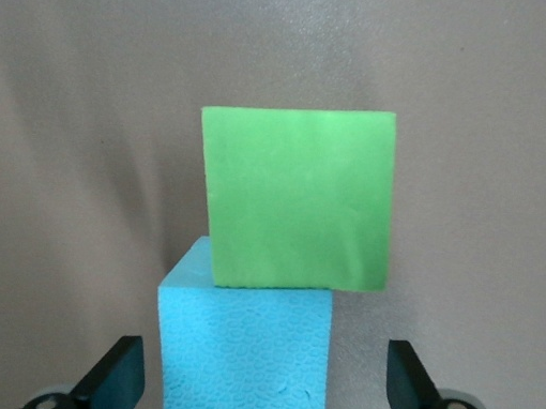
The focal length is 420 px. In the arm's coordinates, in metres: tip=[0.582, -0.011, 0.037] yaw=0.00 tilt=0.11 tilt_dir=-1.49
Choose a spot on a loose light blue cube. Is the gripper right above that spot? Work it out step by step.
Loose light blue cube: pixel (246, 360)
Going straight down, the gripper lands at: (266, 360)
Offset right in the picture ~ -0.005 m
Offset up in the picture ~ 0.011 m
Picture right, in the arm's axes = (cos(yaw), sin(yaw)) = (cos(0.00), sin(0.00)) = (1.000, 0.000)
Picture up, in the arm's axes = (-sin(yaw), cos(yaw)) = (0.000, 1.000)
Move = offset right * picture right + offset up * picture up = -0.005 * (1.000, 0.000) + 0.011 * (0.000, 1.000) = (-0.005, 0.011) m
Target = tip + move = (0.582, -0.011) + (-0.005, 0.011) = (0.577, 0.000) m
Distance to move = sqrt((-0.005)**2 + 0.011**2) = 0.012 m
Lined up (within 0.02 m)? 0.012 < 0.02, so yes
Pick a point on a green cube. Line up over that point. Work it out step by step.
Green cube: pixel (299, 199)
Going straight down, the gripper lands at: (266, 360)
Offset right in the picture ~ 0.014 m
Offset up in the picture ~ 0.068 m
Picture right, in the arm's axes = (cos(yaw), sin(yaw)) = (cos(0.00), sin(0.00)) = (1.000, 0.000)
Picture up, in the arm's axes = (-sin(yaw), cos(yaw)) = (0.000, 1.000)
Move = offset right * picture right + offset up * picture up = 0.014 * (1.000, 0.000) + 0.068 * (0.000, 1.000) = (0.014, 0.068) m
Target = tip + move = (0.582, -0.011) + (0.014, 0.068) = (0.596, 0.057) m
Distance to move = sqrt(0.014**2 + 0.068**2) = 0.069 m
Lined up already (within 0.02 m)? 0.069 >= 0.02, so no
